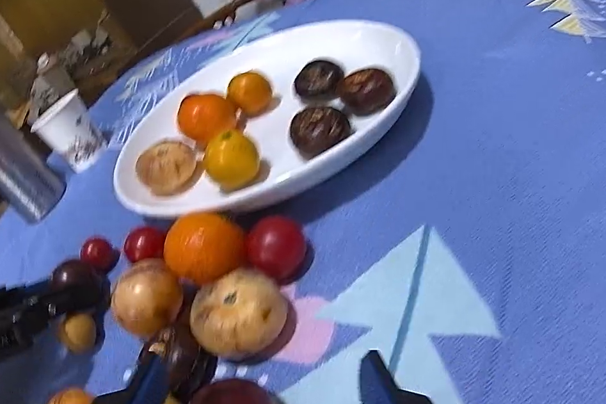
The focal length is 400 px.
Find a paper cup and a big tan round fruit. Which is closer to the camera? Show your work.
Paper cup: pixel (64, 127), depth ≈ 39.8 cm
Big tan round fruit: pixel (238, 314), depth ≈ 17.2 cm
Compare the depths: 17.2 < 39.8
Closer: big tan round fruit
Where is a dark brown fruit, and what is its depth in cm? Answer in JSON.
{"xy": [317, 129], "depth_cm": 22.9}
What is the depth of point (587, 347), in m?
0.118
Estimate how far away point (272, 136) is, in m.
0.287
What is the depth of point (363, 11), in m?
0.389
